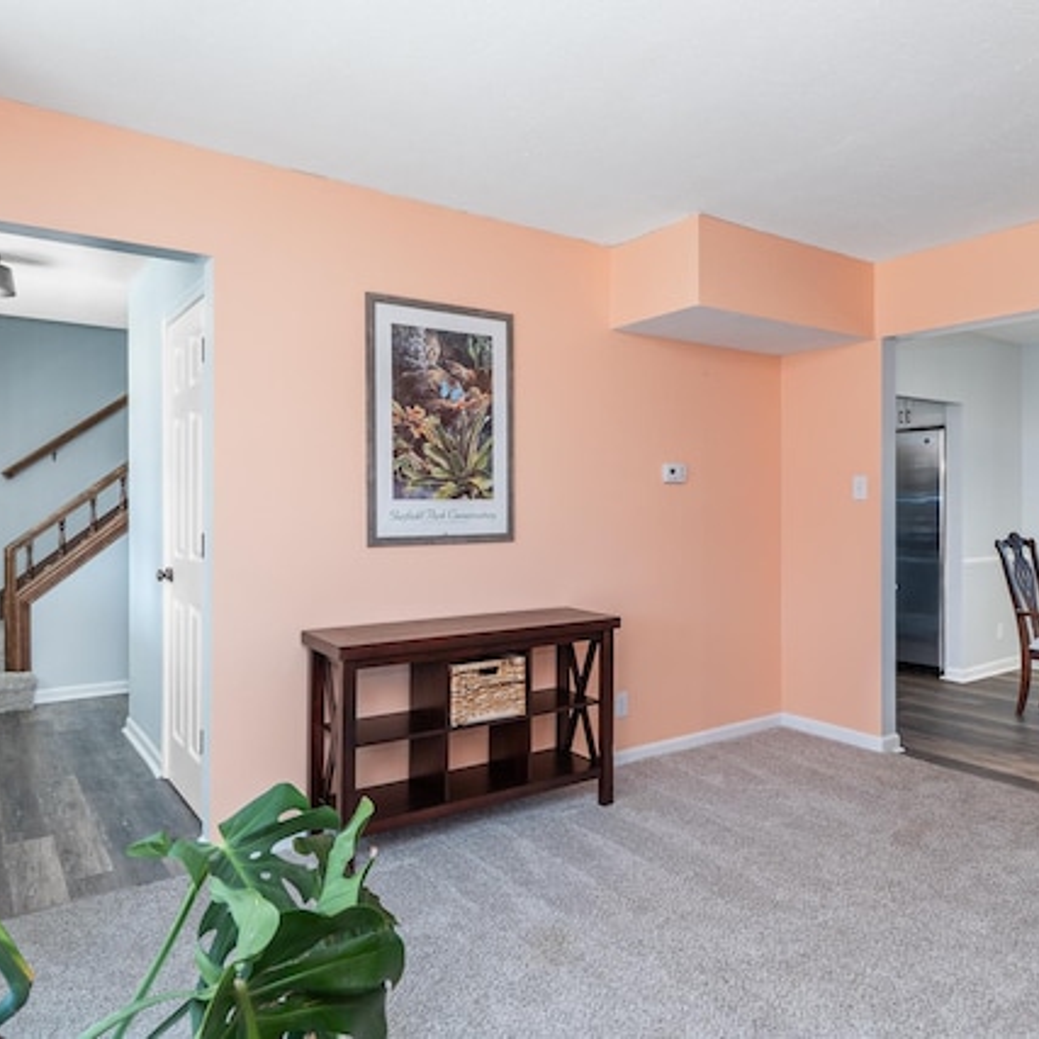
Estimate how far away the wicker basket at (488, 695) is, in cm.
324.6
